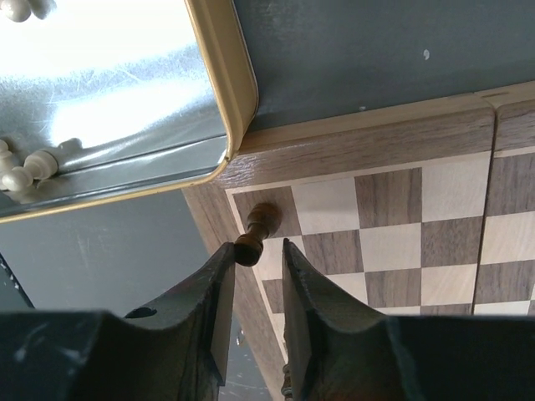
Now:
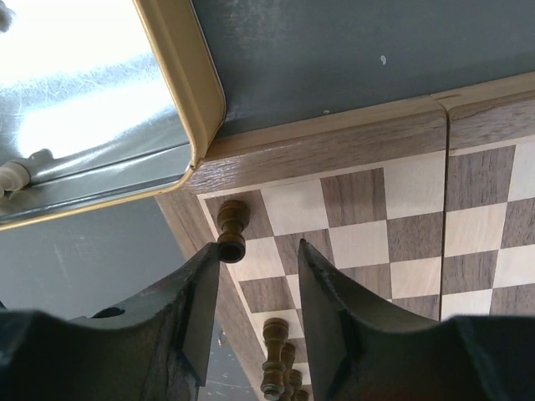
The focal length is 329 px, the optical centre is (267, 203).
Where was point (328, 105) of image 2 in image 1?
[365, 101]
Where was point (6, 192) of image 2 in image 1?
[34, 180]
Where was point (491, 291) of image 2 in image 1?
[528, 302]
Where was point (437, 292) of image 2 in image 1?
[470, 301]
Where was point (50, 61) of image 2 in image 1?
[84, 49]
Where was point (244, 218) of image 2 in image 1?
[272, 215]
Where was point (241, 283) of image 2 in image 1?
[264, 282]
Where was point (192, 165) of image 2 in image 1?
[227, 157]
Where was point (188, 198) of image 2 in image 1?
[216, 192]
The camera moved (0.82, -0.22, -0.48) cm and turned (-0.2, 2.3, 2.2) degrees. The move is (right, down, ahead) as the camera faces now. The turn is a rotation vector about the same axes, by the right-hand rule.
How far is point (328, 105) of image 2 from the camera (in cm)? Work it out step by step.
Same point in image 1: (365, 101)
Lens distortion: small
Without the rotation = (365, 101) rotated by (0.2, -2.3, -2.2) degrees = (347, 97)
Disparity in x = 347 - 328 = 19 px
Pixels from centre = 347 - 267 = 80 px
Depth = (focal length × move right - pixels from centre × move ahead) / disparity = (329 × 0.82 - 80 × (-0.48)) / 19 = (269.78 - (-38.4)) / 19 = 308.18 / 19 = 16.2 cm
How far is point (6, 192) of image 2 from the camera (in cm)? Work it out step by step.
Same point in image 1: (34, 180)
Lens distortion: small
Without the rotation = (34, 180) rotated by (0.2, -2.3, -2.2) degrees = (13, 188)
Disparity in x = 13 - 6 = 7 px, too small to triangulate
Depth by eye ≈ 18.6 cm
